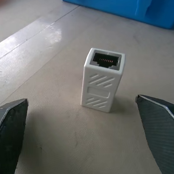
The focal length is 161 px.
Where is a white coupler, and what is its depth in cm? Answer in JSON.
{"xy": [103, 81], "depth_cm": 8.7}
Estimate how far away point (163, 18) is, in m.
0.160
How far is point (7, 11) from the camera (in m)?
0.207
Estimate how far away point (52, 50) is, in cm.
15.2
